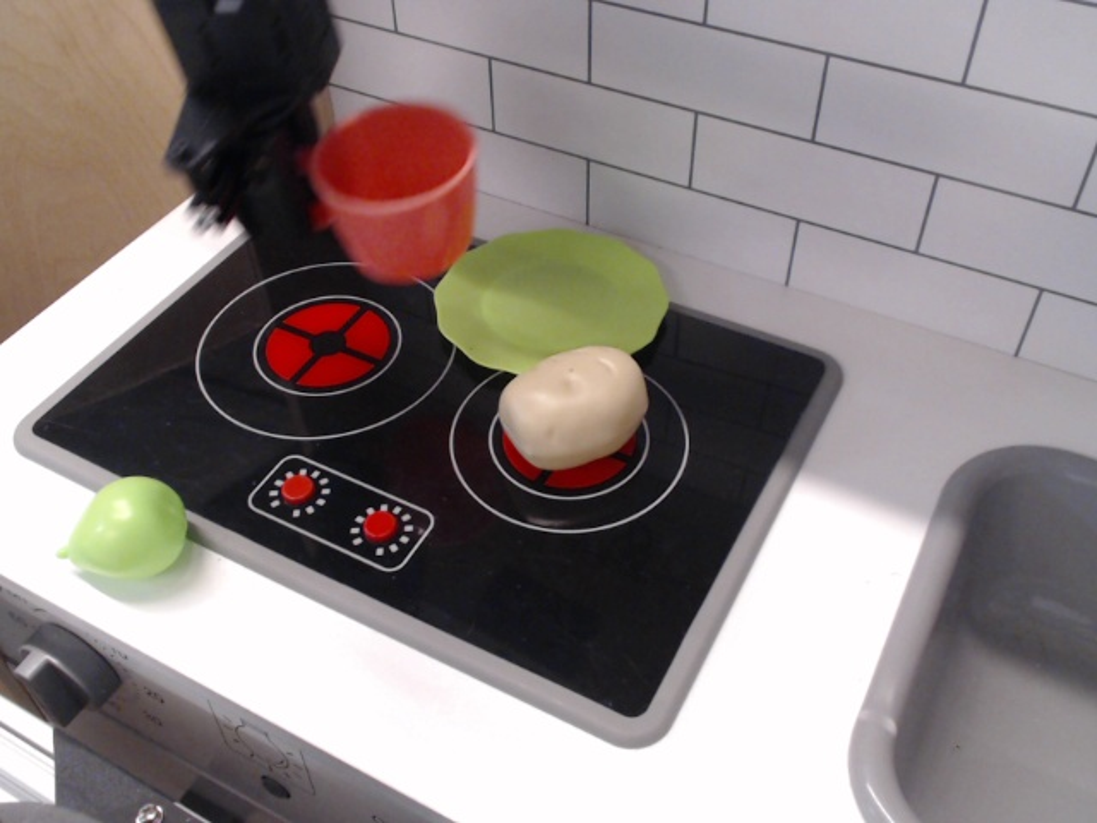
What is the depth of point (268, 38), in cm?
32.5
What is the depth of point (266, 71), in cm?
33.5
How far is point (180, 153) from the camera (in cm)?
32.4
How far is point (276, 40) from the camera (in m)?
0.325
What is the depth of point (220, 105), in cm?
33.7
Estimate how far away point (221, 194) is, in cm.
33.8
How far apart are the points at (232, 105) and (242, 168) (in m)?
0.023
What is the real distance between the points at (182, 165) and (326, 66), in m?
0.059
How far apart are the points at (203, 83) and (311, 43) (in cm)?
4.1
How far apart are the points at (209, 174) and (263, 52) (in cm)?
4.4
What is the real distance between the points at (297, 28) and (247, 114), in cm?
3.2
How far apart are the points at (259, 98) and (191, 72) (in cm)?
2.5
